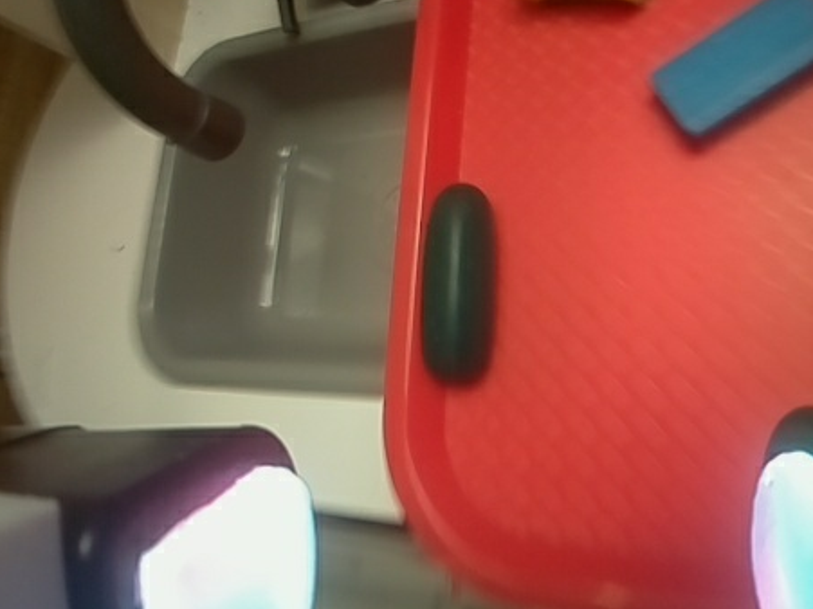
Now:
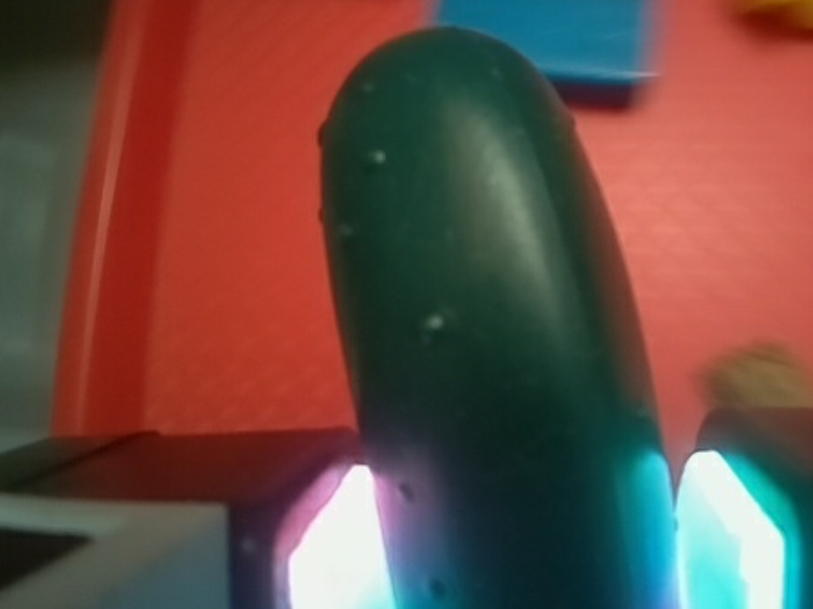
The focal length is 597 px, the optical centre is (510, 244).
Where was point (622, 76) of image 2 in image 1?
out of view
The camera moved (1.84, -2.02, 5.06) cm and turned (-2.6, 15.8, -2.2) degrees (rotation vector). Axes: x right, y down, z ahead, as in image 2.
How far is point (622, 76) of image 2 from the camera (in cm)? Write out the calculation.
In image 1: out of view, so can't triangulate
Depth by eye ≈ 17.1 cm
